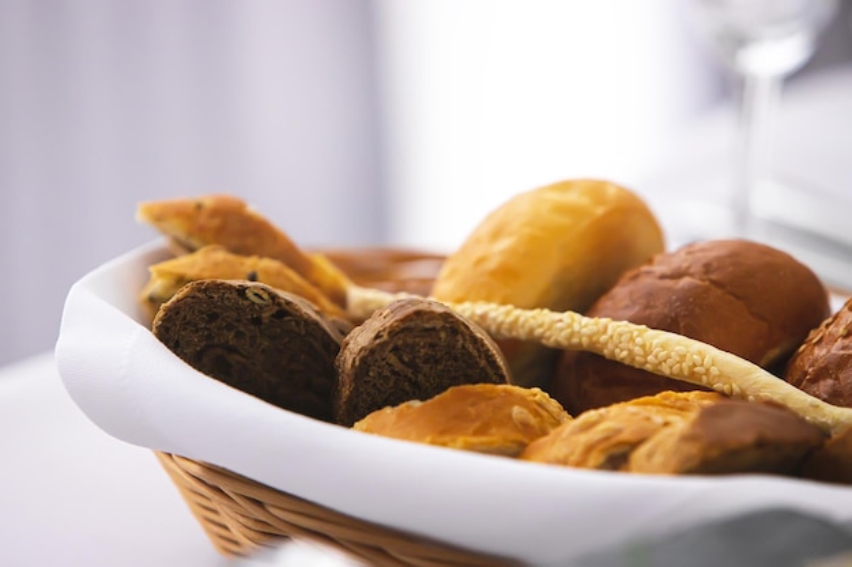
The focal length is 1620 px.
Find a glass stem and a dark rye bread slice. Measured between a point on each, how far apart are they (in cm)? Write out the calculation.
Glass stem: pixel (754, 143), depth ≈ 87.3 cm
Dark rye bread slice: pixel (255, 341), depth ≈ 49.4 cm
Offset across the image ≈ 24.7 cm
Depth offset = 87.3 - 49.4 = 37.9 cm
Straight-line distance = √(offset across the image² + depth offset²) = √(24.7² + 37.9²) = 45.2 cm
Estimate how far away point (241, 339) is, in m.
0.49
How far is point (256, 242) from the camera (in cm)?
60.5
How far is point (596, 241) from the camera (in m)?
0.58
